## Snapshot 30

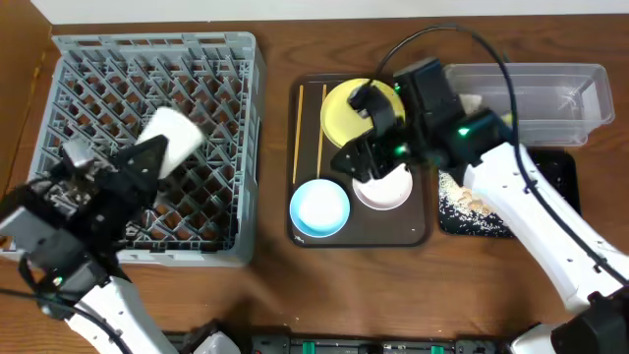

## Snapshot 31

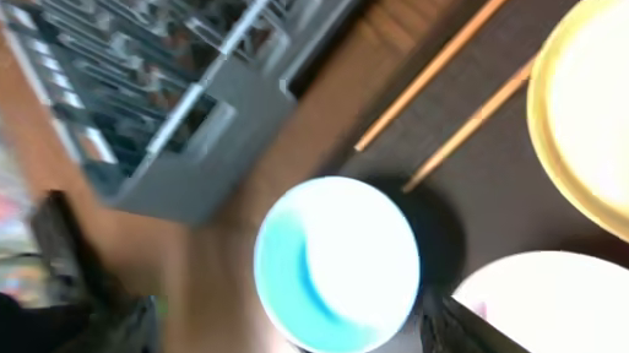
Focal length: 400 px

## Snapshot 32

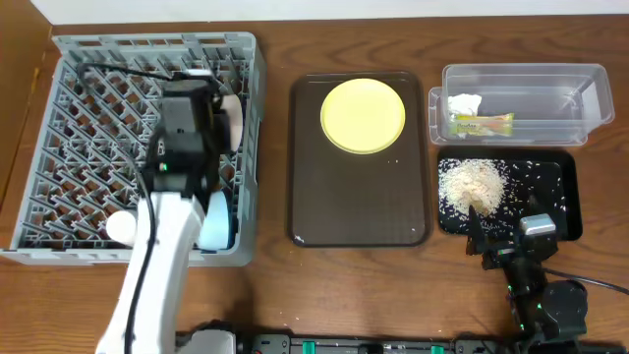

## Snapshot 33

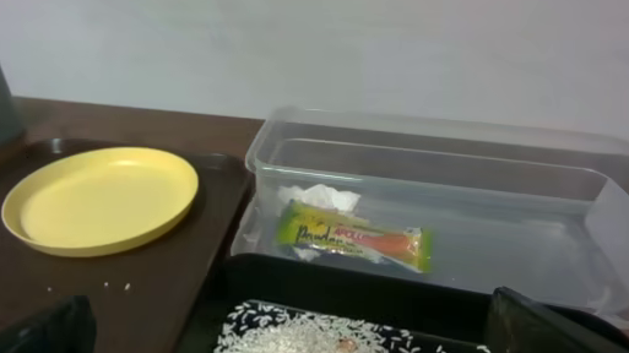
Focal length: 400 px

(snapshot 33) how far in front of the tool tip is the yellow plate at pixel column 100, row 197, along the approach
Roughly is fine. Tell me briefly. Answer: 30 cm forward.
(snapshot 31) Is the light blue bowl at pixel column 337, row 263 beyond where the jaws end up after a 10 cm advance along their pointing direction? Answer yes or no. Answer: Yes
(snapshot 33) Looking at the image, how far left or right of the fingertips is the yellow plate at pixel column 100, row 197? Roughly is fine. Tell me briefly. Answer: 19 cm left, approximately.
